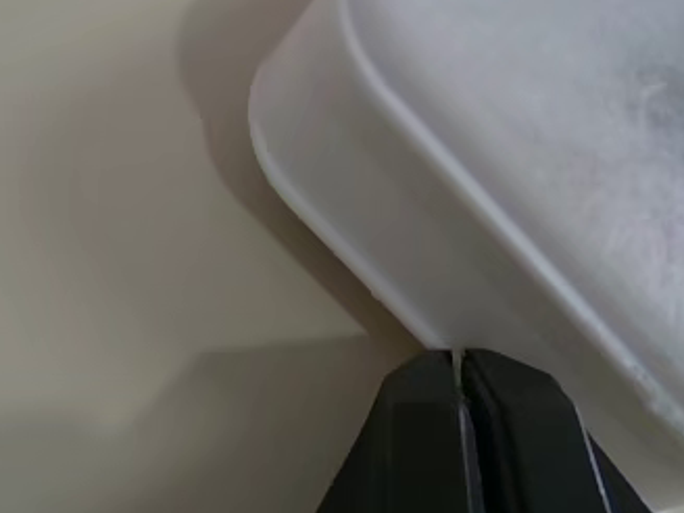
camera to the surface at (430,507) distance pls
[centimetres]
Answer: 6.2 cm or so.
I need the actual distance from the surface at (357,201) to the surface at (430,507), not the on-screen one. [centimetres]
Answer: Somewhere around 4.2 cm.
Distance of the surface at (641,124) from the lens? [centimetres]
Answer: Approximately 10.6 cm.
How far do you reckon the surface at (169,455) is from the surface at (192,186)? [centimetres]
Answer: 3.3 cm or so.
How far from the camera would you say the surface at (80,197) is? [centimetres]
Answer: That's 9.5 cm.
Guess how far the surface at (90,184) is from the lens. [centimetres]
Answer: It's roughly 9.6 cm from the lens.
